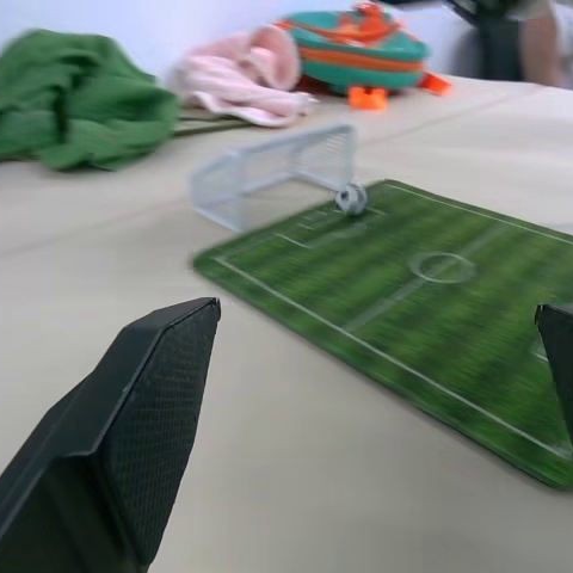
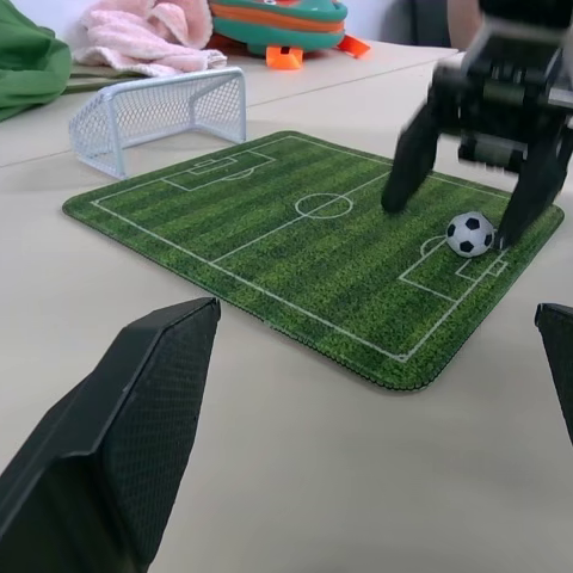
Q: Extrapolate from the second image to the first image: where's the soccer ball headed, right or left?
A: left
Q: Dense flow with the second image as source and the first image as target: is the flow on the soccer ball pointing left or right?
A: left
